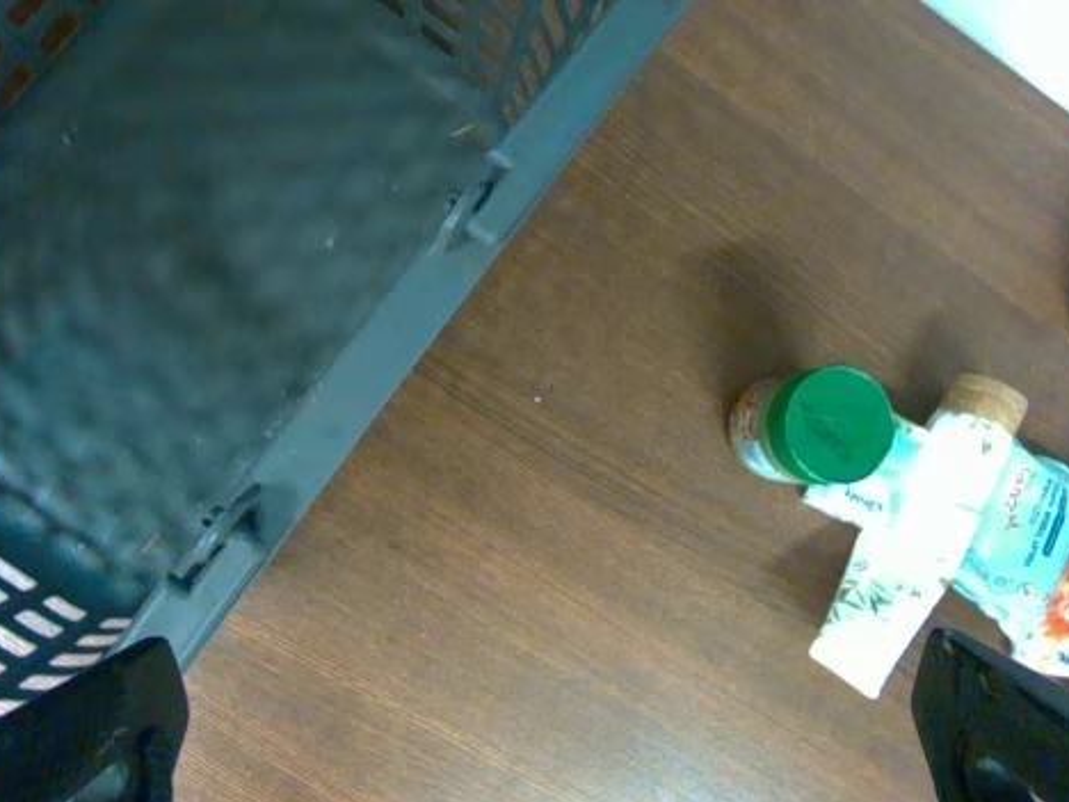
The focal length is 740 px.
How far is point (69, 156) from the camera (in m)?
0.403
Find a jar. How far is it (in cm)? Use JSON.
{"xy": [814, 426], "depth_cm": 40.5}
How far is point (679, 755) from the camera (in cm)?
46.9
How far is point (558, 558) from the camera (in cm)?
46.2
